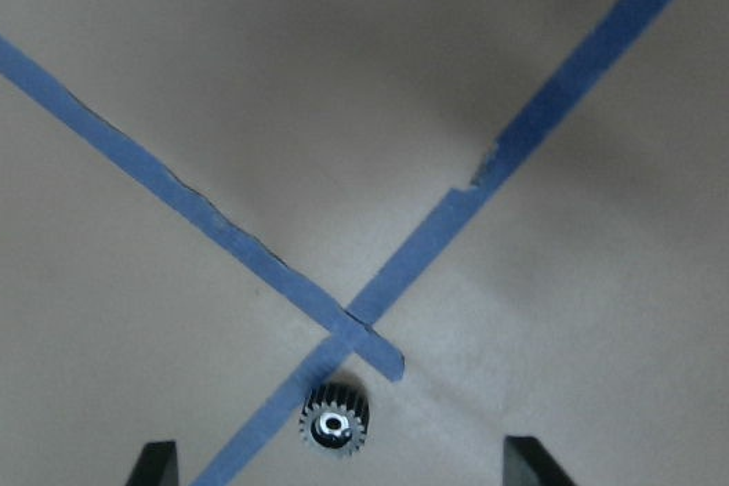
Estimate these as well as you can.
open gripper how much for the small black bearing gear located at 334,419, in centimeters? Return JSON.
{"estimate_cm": 2.4}
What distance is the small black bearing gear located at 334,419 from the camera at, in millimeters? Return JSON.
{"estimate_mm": 229}
